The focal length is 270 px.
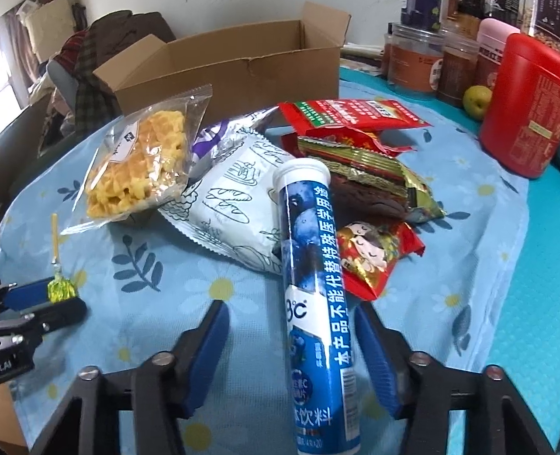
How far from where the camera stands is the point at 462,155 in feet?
0.762

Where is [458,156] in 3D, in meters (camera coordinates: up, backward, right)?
(0.077, -0.231, 0.186)

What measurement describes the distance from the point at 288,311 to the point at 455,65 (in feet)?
1.351

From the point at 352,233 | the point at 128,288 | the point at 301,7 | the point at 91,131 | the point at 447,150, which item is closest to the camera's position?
the point at 352,233

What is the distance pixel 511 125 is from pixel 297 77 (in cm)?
23.0

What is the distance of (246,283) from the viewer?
16.1cm

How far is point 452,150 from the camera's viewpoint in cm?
23.7

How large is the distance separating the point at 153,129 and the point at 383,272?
0.169 metres

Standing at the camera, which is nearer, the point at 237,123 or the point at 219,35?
the point at 237,123

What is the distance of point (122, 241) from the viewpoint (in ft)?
0.631

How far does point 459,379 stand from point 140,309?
0.175 m

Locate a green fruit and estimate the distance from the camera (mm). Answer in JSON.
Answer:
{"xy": [476, 98], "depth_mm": 266}

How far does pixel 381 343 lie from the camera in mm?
82

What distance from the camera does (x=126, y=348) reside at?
13.6cm

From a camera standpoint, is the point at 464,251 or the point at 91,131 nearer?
the point at 464,251

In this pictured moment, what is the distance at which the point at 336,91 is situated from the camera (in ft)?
0.824

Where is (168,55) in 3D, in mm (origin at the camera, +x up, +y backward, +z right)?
(293, -362, -193)

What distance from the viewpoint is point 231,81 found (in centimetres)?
22.3
